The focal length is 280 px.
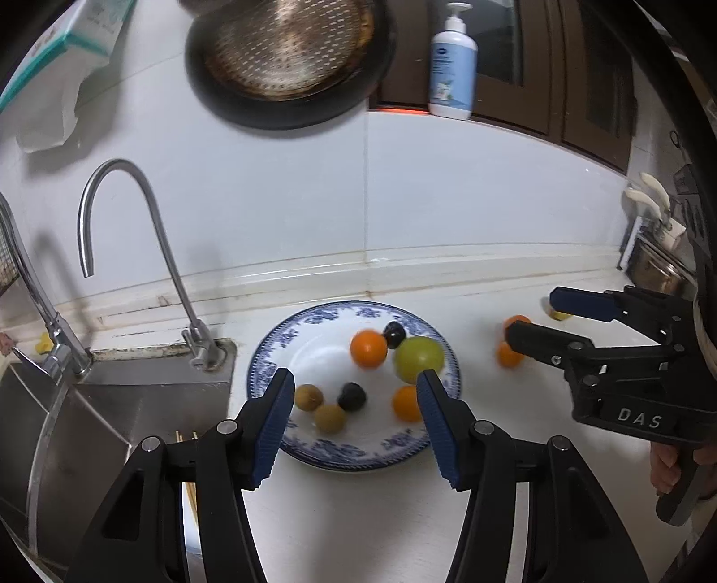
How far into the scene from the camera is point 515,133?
0.29m

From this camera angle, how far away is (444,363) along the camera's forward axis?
0.26 metres

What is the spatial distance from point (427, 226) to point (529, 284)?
23.1 cm

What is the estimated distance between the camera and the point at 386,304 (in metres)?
0.35

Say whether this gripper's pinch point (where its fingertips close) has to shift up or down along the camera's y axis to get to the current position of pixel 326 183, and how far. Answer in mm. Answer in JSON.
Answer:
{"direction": "up", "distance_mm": 178}

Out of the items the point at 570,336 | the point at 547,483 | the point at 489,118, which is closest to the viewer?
the point at 547,483

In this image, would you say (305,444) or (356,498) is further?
(305,444)

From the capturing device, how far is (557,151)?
1.007 feet

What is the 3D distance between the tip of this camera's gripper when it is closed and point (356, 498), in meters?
0.13

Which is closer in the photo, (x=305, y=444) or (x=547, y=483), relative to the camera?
(x=547, y=483)

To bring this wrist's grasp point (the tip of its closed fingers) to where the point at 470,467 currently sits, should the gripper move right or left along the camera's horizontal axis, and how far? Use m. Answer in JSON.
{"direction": "right", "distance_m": 0.033}

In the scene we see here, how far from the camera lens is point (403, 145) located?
28.9 cm

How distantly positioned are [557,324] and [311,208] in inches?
15.34

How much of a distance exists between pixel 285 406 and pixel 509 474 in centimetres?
8.3

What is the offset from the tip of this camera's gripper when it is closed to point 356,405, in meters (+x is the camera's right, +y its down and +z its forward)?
(0.001, 0.056, 0.107)

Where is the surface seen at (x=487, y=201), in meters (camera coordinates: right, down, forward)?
(0.195, -0.151, 0.352)

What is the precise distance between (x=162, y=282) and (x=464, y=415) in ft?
1.34

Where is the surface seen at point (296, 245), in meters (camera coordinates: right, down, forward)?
(-0.076, -0.075, 0.346)

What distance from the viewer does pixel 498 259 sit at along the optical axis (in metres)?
0.40

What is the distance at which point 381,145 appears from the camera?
0.935 ft

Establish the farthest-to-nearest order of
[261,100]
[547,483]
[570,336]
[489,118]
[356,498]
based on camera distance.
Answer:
[489,118] > [261,100] > [356,498] > [570,336] > [547,483]

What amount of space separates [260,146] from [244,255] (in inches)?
5.65

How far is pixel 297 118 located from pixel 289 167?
2.45 inches

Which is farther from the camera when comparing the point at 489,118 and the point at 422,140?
the point at 489,118

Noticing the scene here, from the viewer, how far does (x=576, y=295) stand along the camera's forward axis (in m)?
0.14

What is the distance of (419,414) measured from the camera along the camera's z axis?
223 millimetres

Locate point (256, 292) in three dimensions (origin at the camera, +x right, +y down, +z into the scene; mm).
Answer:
(-135, -16, 360)
